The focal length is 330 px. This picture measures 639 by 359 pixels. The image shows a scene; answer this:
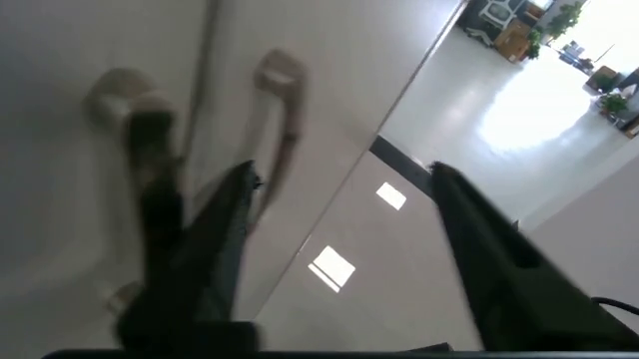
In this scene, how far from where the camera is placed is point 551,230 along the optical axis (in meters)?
1.282

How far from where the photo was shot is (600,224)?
3.842 feet

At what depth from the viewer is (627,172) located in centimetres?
109.7

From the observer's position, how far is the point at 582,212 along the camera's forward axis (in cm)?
120.5

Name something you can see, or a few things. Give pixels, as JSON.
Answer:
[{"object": "handle", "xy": [283, 100]}]
